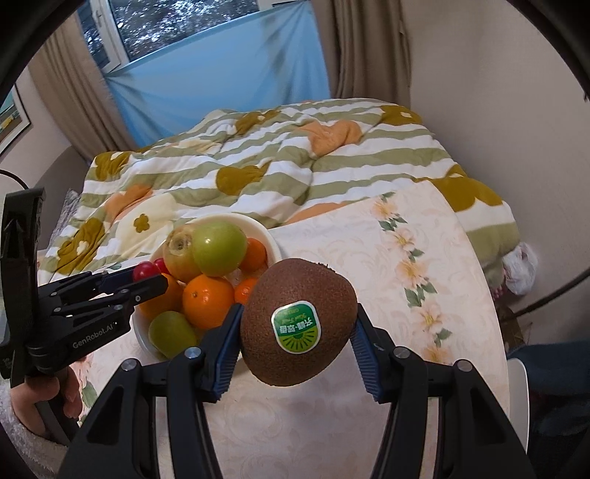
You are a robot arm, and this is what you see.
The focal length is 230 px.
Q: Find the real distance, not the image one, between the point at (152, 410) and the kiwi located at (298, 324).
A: The direct distance between the point at (152, 410) and the kiwi located at (298, 324) works out to 6.7 centimeters.
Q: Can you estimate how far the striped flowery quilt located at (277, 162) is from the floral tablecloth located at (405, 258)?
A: distance from the floral tablecloth located at (405, 258) to the striped flowery quilt located at (277, 162) is roughly 48.4 centimeters
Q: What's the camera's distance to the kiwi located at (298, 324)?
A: The distance from the camera to the kiwi located at (298, 324) is 8.4 centimeters.
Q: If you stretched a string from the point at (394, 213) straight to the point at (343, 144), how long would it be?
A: The distance from the point at (394, 213) to the point at (343, 144) is 53.1 centimeters.
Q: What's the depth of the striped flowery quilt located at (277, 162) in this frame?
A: From the lens, the striped flowery quilt located at (277, 162) is about 60.5 centimeters away.
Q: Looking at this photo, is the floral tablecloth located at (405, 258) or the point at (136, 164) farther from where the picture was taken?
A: Seen from the camera, of the floral tablecloth located at (405, 258) and the point at (136, 164) the further one is the point at (136, 164).
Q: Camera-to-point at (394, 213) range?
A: Looking through the camera, the point at (394, 213) is about 27.9 centimeters away.
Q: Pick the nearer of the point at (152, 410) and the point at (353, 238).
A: Weighing the point at (152, 410) against the point at (353, 238) for camera distance, the nearer is the point at (152, 410).
